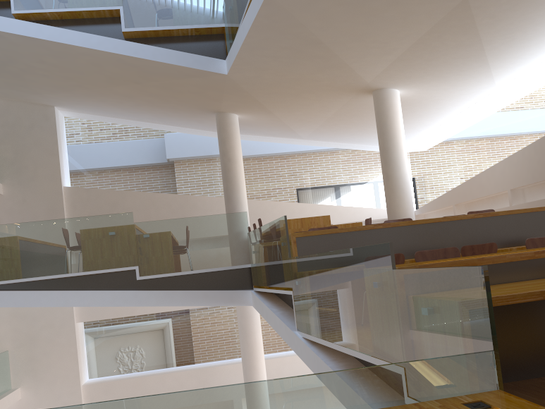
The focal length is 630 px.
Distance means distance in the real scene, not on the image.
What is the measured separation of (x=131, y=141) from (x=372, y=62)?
687cm

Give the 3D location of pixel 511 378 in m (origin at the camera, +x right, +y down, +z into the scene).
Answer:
(1.48, 1.07, 3.76)

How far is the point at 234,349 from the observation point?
13528mm

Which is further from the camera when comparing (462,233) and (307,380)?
(462,233)

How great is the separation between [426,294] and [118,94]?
929 cm

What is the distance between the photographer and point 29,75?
36.4ft

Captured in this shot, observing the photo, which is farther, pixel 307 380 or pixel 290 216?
pixel 290 216

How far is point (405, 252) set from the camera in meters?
6.73

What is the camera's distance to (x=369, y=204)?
1422 cm

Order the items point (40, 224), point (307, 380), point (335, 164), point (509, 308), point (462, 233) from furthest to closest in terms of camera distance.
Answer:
point (335, 164) → point (40, 224) → point (462, 233) → point (509, 308) → point (307, 380)

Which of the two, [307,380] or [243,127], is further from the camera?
[243,127]

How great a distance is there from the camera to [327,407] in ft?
8.67

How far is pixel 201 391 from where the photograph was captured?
2.63 meters

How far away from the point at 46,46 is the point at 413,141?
7750mm

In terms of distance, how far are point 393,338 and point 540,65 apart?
629 centimetres

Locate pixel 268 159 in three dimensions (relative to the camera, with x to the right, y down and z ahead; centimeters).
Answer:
(-9, -102, 1407)

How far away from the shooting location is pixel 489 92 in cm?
997

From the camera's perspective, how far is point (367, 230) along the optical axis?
6.71 m

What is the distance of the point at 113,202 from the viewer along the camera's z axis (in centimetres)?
1335

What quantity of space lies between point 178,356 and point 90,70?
6309 mm

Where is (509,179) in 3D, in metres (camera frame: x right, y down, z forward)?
(3.72, -0.40, 9.68)

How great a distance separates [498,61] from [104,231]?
19.4 ft

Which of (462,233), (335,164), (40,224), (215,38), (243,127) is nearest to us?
(462,233)
